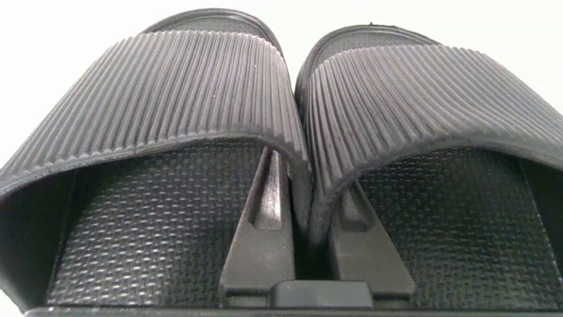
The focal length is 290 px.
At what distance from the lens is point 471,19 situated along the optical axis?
0.207 metres

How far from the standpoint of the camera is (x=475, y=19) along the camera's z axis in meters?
0.207

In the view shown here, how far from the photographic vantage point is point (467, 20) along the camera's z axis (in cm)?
20.7
